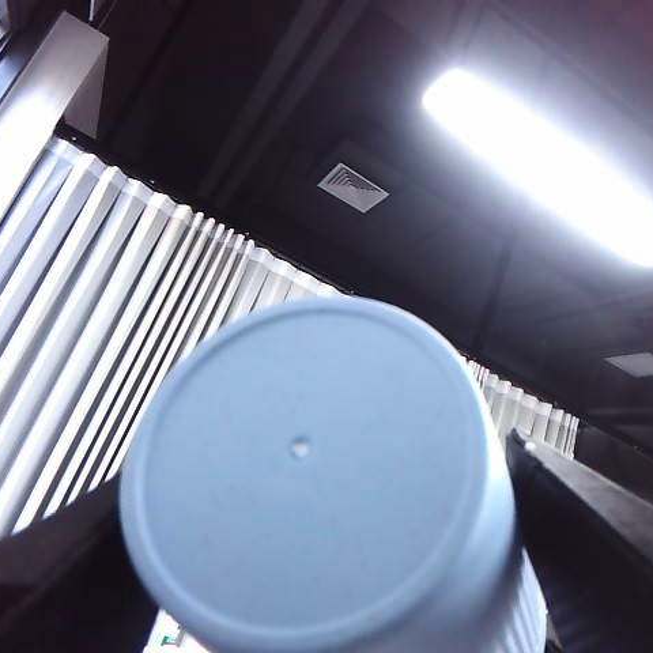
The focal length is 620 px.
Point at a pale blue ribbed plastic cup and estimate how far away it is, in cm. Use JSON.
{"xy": [313, 468], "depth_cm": 8.9}
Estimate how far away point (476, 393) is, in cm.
9.3
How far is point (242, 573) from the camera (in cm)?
8.2
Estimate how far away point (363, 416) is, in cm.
9.2
